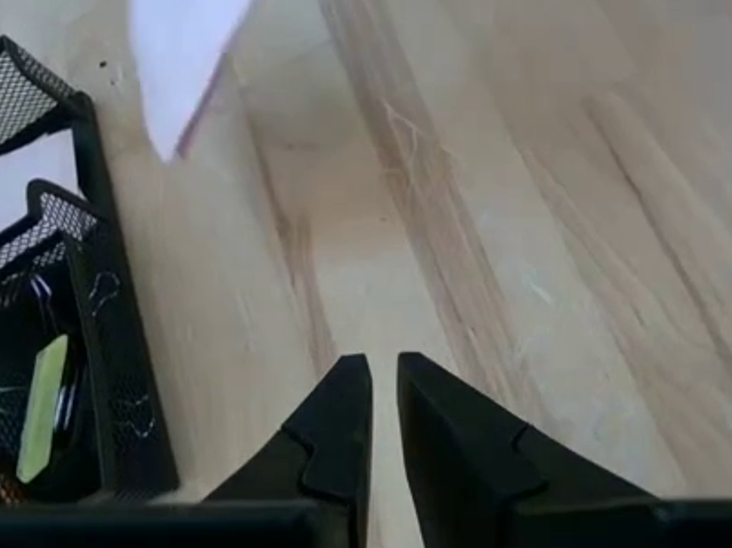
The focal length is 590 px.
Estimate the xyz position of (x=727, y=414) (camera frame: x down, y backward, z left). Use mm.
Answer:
(37, -161, -94)

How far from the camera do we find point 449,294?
0.196 meters

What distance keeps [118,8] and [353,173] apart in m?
0.184

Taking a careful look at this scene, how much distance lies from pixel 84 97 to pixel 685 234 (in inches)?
10.49

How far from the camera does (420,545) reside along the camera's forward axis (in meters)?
0.174

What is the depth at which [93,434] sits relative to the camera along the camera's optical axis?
0.188 meters

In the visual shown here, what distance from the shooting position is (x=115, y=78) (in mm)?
286

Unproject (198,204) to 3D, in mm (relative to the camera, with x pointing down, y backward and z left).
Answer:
(-29, -243, 71)

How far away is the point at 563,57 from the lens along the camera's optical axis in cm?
21.0

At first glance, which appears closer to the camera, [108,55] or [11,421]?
[11,421]

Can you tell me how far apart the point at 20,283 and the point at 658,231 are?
22.3cm

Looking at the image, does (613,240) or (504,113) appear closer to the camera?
(613,240)

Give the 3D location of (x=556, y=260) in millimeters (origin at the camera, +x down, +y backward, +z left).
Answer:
(-4, -188, -59)

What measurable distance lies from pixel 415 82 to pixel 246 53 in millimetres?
85

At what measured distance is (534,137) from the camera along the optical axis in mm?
204

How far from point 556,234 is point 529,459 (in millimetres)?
135

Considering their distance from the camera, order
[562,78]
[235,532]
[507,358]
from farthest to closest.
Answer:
[562,78] → [507,358] → [235,532]

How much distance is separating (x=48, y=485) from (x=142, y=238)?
0.344 feet

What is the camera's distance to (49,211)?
214 millimetres

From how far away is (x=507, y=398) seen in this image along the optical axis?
0.591 ft

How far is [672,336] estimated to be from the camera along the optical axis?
0.170 metres

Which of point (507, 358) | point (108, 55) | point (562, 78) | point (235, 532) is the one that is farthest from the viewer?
point (108, 55)
